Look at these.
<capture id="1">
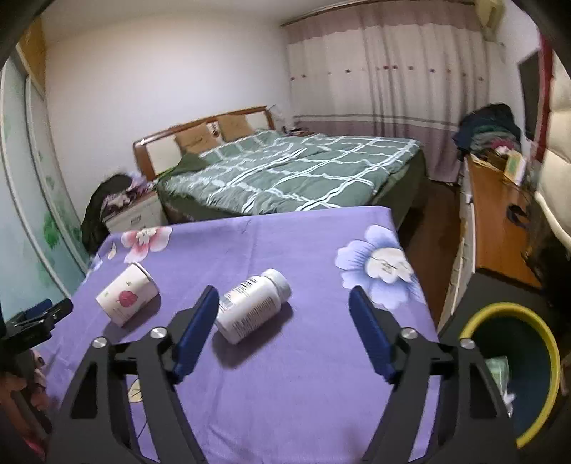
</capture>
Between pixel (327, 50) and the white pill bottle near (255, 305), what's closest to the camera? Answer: The white pill bottle near (255, 305).
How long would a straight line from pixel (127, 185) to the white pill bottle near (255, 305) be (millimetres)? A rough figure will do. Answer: ~2029 mm.
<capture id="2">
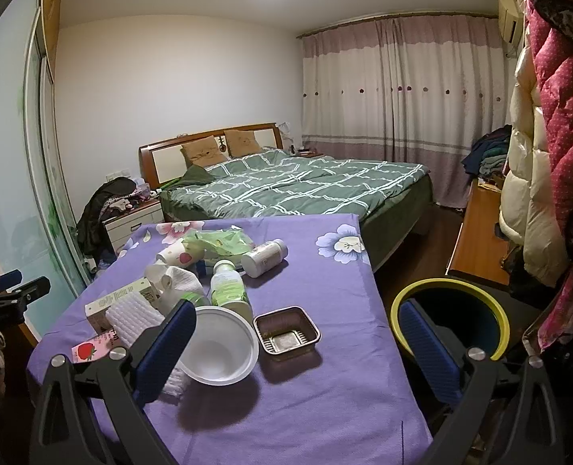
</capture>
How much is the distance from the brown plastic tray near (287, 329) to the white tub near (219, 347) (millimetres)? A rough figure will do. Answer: ~95 mm.
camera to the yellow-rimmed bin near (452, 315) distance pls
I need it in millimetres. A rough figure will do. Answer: ~403 mm.
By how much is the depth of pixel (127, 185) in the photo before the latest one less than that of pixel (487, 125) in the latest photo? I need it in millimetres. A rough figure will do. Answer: 288 mm.
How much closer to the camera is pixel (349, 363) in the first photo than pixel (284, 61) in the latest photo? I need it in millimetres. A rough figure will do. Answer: 2804 mm.
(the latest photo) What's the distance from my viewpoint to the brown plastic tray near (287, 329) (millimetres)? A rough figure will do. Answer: ~302 mm.
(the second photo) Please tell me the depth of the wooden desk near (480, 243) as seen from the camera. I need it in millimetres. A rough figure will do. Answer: ~721 mm.
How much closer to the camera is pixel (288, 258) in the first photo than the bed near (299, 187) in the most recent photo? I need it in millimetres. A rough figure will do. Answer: 1267 mm.
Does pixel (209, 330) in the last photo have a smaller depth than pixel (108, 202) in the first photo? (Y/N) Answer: Y.
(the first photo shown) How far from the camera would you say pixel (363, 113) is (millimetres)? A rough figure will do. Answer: ~2458 mm.
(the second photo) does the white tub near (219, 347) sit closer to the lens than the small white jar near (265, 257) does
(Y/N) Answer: Y.
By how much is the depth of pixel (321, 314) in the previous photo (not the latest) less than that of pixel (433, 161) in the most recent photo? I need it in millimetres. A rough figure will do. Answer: 2207 mm.
